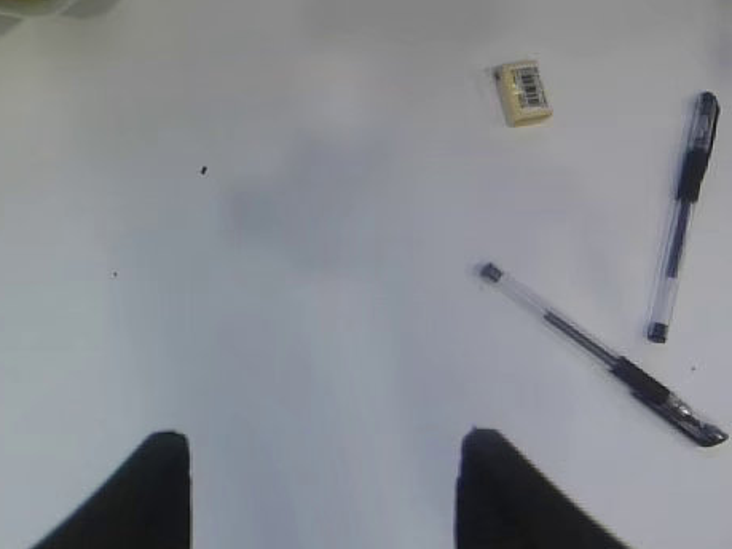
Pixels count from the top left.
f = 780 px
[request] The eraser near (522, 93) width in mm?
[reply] 23 mm.
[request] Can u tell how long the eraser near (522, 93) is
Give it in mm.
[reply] 35 mm.
